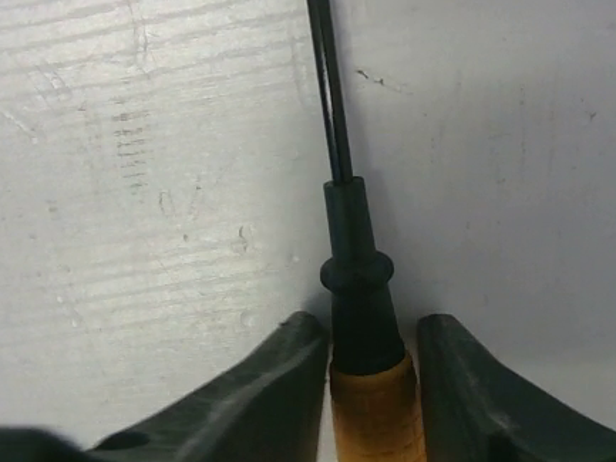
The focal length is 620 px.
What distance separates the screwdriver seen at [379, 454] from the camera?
138 mm or so.
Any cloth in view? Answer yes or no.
no
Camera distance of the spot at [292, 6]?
That's 126 mm.
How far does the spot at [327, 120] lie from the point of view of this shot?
133 mm, roughly.
